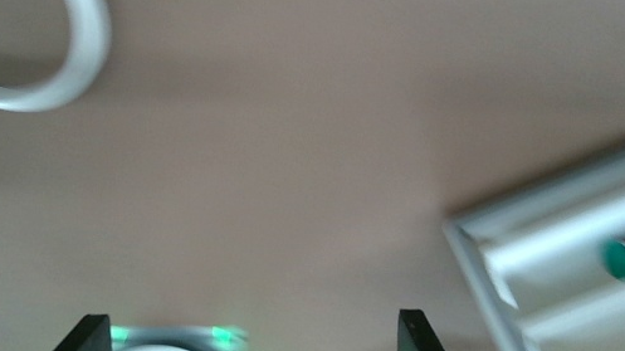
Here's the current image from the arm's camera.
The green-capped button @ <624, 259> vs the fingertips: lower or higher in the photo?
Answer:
Higher.
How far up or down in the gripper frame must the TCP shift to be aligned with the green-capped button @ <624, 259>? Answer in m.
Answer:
Down 0.08 meters.
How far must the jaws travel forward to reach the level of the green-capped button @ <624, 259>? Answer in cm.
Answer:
Approximately 28 centimeters.
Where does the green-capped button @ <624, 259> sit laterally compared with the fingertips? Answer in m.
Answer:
Right 0.32 meters.
